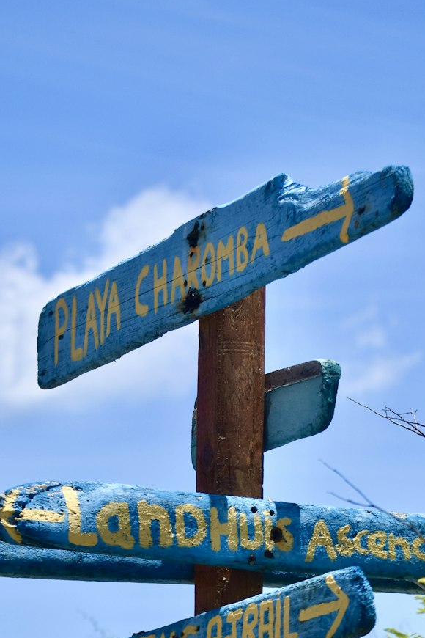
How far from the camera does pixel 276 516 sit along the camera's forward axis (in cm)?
400

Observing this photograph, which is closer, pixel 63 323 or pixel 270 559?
pixel 270 559

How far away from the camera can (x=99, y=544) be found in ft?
12.0

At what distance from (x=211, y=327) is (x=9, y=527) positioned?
3.87 feet

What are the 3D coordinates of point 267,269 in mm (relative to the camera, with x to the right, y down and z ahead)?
(163, -145, 3832)

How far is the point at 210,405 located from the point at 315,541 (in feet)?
2.03

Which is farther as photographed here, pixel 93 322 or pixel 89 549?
pixel 93 322

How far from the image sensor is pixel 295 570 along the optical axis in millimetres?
4025

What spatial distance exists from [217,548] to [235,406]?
25.1 inches

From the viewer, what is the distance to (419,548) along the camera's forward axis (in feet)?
14.1

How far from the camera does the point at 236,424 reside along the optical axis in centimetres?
433

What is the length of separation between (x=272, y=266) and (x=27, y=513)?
3.31 feet

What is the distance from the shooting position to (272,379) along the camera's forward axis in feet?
14.6

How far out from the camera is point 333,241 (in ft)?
11.8

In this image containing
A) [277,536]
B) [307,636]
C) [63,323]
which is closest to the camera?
[307,636]

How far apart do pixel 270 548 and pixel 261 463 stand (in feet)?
1.44

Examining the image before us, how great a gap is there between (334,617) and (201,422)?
4.04 ft

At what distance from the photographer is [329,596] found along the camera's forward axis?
10.9ft

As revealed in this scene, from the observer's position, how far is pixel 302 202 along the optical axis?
3768 mm

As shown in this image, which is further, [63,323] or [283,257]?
[63,323]

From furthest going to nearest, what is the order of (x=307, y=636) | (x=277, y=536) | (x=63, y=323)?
(x=63, y=323)
(x=277, y=536)
(x=307, y=636)

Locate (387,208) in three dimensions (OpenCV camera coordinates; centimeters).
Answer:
(46, -29, 343)

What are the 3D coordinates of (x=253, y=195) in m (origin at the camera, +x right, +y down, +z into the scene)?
(0.13, -0.38, 3.99)
